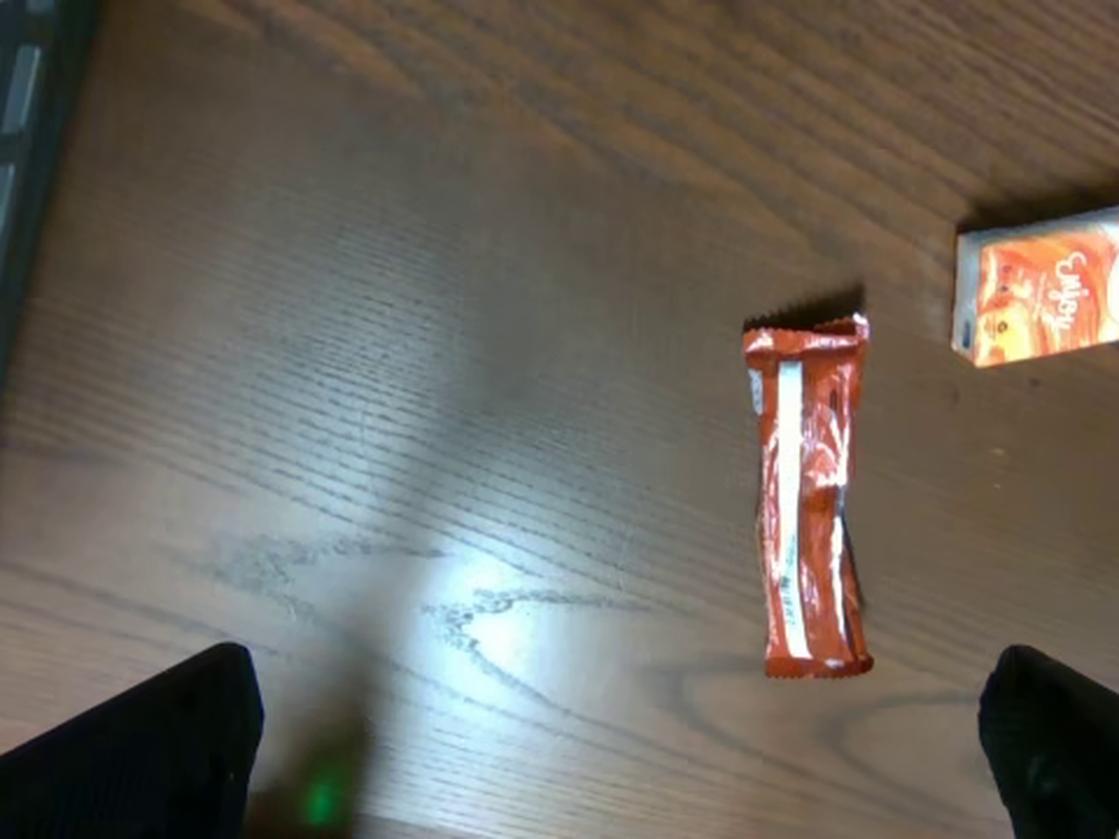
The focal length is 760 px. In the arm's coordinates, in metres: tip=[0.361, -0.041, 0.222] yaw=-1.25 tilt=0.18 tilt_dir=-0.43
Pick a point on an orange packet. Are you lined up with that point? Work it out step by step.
Orange packet: at (1050, 278)
Going straight down, the gripper lands at: (547, 324)
Offset right in the image: about 0.197 m
Offset up in the image: about 0.024 m
Image right, in the arm's axes = (cos(yaw), sin(yaw)) = (cos(-1.25), sin(-1.25)) = (0.315, -0.949)
Image up, in the arm's axes = (-sin(yaw), cos(yaw)) = (0.949, 0.315)
Move = offset right * image right + offset up * image up = 0.197 * (0.315, -0.949) + 0.024 * (0.949, 0.315) = (0.085, -0.179) m
Goal = tip + move = (0.361, -0.041) + (0.085, -0.179) = (0.446, -0.220) m
Distance to move = sqrt(0.085^2 + (-0.179)^2) = 0.198 m
Lined up (within 0.02 m)? 0.198 >= 0.02, so no
